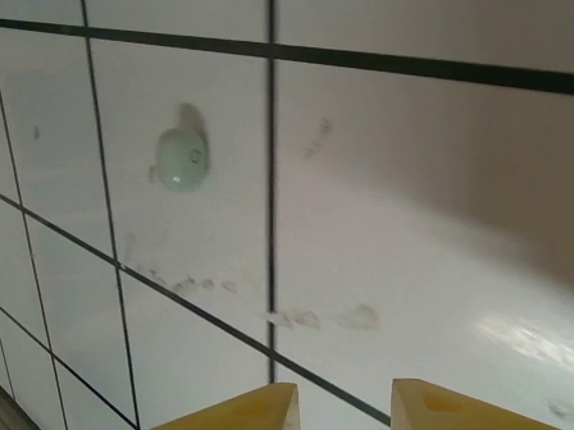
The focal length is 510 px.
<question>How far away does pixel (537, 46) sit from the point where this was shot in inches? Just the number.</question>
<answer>3.6</answer>
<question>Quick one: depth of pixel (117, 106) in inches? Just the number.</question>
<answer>8.0</answer>
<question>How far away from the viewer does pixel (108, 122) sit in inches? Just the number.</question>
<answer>8.3</answer>
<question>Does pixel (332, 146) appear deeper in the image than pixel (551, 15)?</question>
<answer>Yes.</answer>
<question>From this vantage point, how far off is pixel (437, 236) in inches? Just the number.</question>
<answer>4.7</answer>
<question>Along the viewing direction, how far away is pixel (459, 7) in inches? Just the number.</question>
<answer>4.0</answer>
